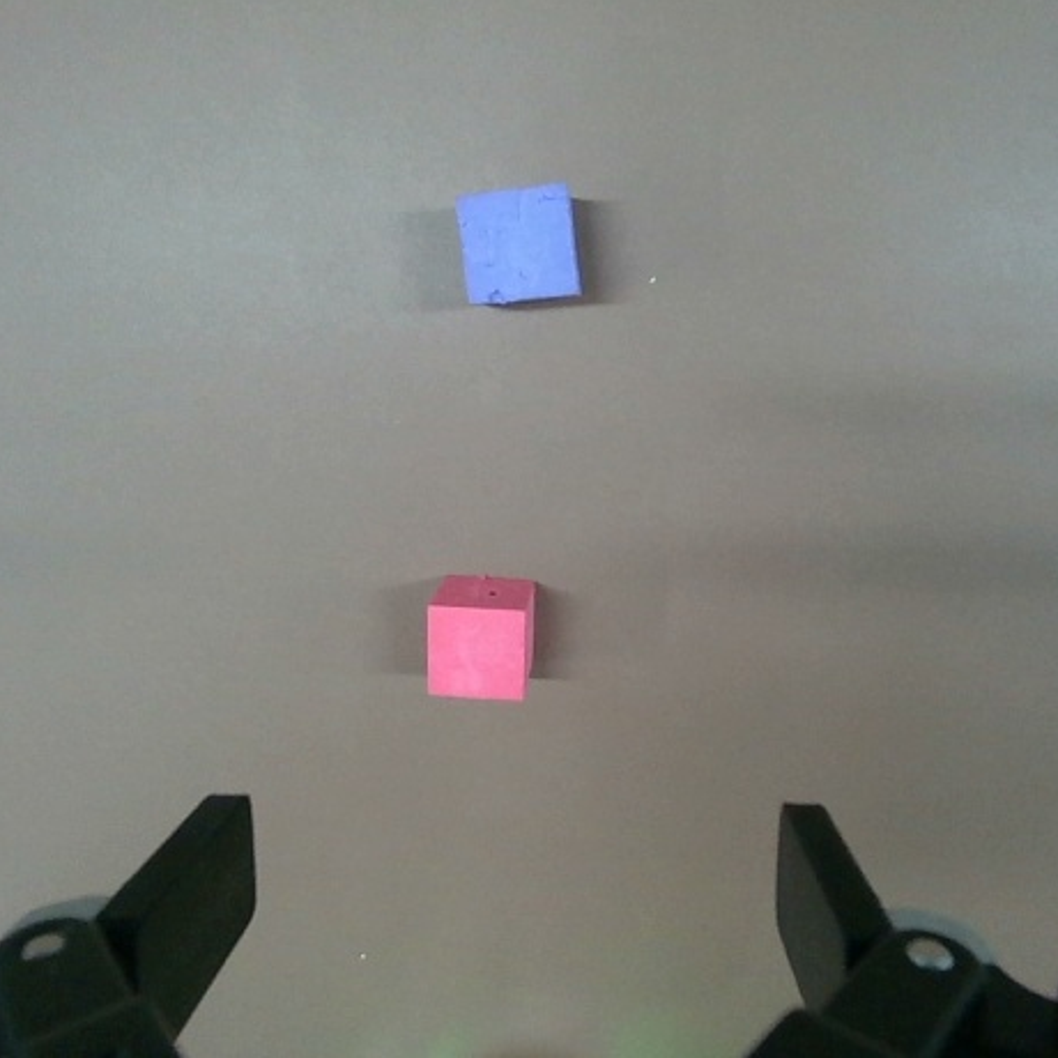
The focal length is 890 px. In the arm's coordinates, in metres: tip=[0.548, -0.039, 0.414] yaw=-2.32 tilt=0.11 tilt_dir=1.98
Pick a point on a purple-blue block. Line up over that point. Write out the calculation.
Purple-blue block: pixel (516, 231)
Spot straight below the gripper: (586, 489)
Gap right in the image ≈ -0.035 m
Gap up in the image ≈ 0.153 m
Image right, in the arm's axes = (cos(yaw), sin(yaw)) = (cos(-2.32), sin(-2.32)) = (-0.681, -0.732)
Image up, in the arm's axes = (-sin(yaw), cos(yaw)) = (0.732, -0.681)
Move = gap right * image right + gap up * image up = -0.035 * (-0.681, -0.732) + 0.153 * (0.732, -0.681) = (0.136, -0.079) m
Goal = tip + move = (0.548, -0.039) + (0.136, -0.079) = (0.684, -0.118) m
Distance to move = sqrt(0.136^2 + (-0.079)^2) = 0.157 m
Already lined up (within 0.02 m)? 0.157 >= 0.02, so no
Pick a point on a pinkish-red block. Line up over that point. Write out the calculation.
Pinkish-red block: pixel (481, 619)
Spot straight below the gripper: (586, 489)
Gap right in the image ≈ -0.063 m
Gap up in the image ≈ -0.071 m
Image right, in the arm's axes = (cos(yaw), sin(yaw)) = (cos(-2.32), sin(-2.32)) = (-0.681, -0.732)
Image up, in the arm's axes = (-sin(yaw), cos(yaw)) = (0.732, -0.681)
Move = gap right * image right + gap up * image up = -0.063 * (-0.681, -0.732) + (-0.071) * (0.732, -0.681) = (-0.009, 0.094) m
Goal = tip + move = (0.548, -0.039) + (-0.009, 0.094) = (0.539, 0.055) m
Distance to move = sqrt((-0.009)^2 + 0.094^2) = 0.094 m
Already lined up (within 0.02 m)? 0.094 >= 0.02, so no
